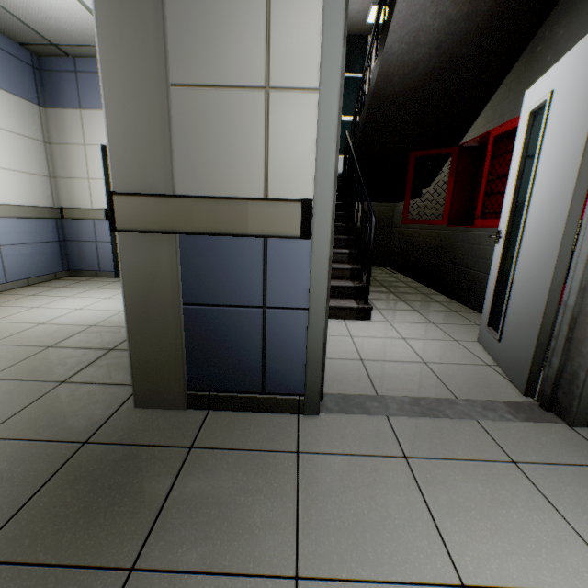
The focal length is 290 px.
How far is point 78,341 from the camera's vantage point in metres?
2.49

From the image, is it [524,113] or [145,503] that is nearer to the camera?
[145,503]

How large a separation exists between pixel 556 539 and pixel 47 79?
23.0 feet

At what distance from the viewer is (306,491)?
117 cm

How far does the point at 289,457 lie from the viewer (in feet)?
4.41

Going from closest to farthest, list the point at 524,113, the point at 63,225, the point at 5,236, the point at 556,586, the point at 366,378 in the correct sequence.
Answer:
the point at 556,586 < the point at 366,378 < the point at 524,113 < the point at 5,236 < the point at 63,225

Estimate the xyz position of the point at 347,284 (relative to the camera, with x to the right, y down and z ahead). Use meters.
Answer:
(0.64, -0.11, 3.50)

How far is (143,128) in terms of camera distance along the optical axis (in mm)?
1312

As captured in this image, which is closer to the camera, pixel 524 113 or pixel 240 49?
pixel 240 49

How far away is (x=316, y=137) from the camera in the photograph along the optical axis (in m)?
1.33

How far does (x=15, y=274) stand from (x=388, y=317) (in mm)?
5098

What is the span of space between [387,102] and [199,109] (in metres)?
3.40

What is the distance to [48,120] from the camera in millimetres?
4539

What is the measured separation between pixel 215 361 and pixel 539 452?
168 cm

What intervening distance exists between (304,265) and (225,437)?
0.93 meters

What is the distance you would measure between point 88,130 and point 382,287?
5.35 m

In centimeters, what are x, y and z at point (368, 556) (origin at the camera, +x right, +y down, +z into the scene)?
(24, 85, 95)

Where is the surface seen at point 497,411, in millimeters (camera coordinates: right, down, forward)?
(1194, 688, 1726)

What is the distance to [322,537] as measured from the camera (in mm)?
1003

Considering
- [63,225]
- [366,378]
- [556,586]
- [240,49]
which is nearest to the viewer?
[556,586]

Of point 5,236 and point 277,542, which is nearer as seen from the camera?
point 277,542

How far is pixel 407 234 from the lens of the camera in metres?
6.38

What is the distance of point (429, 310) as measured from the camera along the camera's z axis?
383cm
